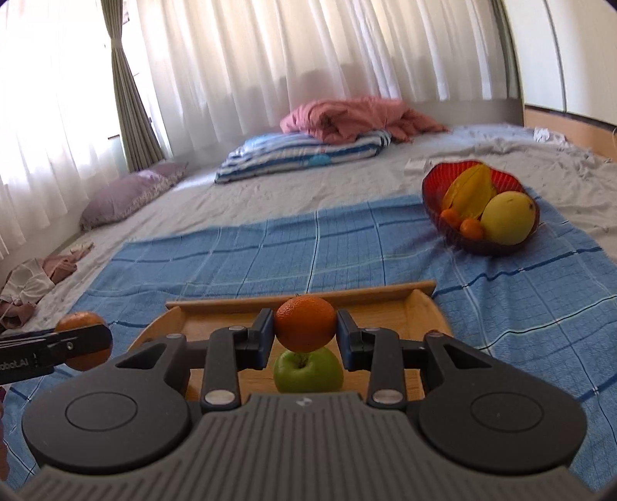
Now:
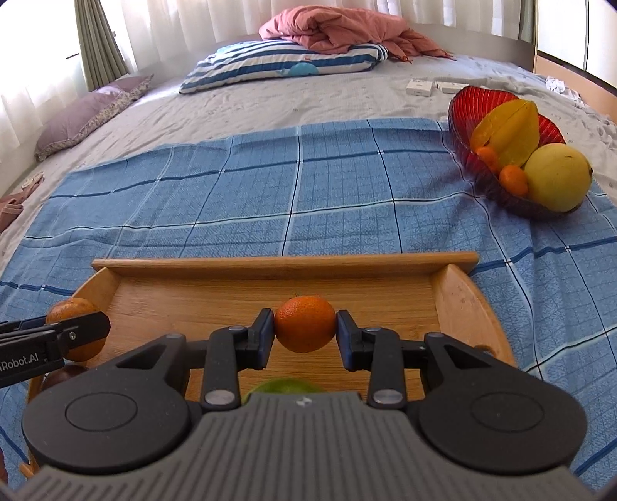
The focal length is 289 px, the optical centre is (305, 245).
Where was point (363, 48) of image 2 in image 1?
[368, 137]
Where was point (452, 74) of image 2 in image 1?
[446, 148]
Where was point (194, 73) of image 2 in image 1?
[227, 164]
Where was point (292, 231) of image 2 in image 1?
[312, 282]
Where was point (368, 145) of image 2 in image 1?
[367, 221]
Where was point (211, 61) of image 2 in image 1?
[241, 153]
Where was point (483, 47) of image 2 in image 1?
[477, 112]
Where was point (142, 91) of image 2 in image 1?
[179, 178]
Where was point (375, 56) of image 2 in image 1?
[378, 143]
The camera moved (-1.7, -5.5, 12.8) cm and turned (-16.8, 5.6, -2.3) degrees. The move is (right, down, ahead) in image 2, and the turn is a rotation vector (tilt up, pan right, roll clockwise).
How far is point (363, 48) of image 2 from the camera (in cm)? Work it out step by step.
In image 1: (368, 137)
Lens distortion: too large to triangulate
Depth ≈ 72.9 cm
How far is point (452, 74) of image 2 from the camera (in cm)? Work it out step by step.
In image 1: (446, 148)
Lens distortion: too large to triangulate
Depth ≈ 70.9 cm
